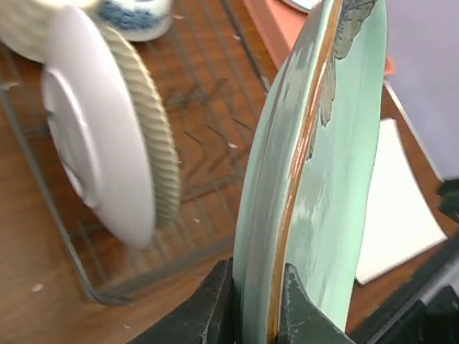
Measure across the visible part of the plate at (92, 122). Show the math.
Actual span ≈ 18.2 cm
Opposite edges: (59, 9), (130, 246)
Span in pixels = √((130 − 59)² + (246 − 9)²) = 247 px
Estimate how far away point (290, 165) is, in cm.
10.7
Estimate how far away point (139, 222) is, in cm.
31.7
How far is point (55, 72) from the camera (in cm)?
30.5
